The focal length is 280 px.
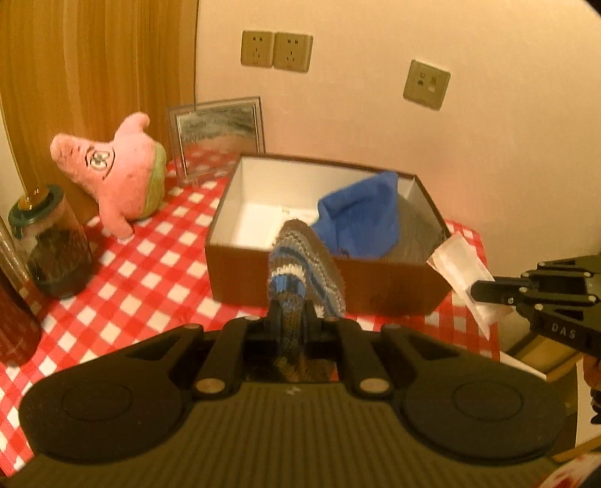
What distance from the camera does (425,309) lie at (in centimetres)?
38.3

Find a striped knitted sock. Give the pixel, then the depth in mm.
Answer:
(304, 259), 137 mm

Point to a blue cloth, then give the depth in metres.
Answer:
[360, 222], 0.467 metres

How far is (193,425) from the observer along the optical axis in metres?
0.048

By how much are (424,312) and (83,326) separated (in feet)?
1.698

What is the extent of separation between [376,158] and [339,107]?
0.143 meters

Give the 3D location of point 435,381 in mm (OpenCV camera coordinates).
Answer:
(35, 35, 55)

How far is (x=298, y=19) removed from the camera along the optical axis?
0.460 m

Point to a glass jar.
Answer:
[52,243]

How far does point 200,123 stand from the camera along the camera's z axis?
1.756ft

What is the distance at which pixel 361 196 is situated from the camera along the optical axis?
47.1cm

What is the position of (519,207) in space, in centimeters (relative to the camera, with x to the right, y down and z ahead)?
(54.9, -7.6, 50.8)

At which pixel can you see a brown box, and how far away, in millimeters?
(376, 286), 342 millimeters

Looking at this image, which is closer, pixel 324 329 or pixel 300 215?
pixel 324 329

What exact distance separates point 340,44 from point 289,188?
327 mm

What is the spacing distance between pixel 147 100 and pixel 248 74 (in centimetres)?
24.4

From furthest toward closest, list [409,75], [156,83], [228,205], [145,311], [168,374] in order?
[156,83]
[409,75]
[228,205]
[145,311]
[168,374]

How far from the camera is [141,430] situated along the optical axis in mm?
43

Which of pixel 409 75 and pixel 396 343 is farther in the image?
pixel 409 75

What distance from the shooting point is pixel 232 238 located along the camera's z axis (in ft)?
1.544

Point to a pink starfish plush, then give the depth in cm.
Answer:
(128, 176), 40.2 cm

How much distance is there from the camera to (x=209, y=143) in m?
0.567

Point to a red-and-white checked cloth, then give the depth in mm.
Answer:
[143, 270], 405 mm
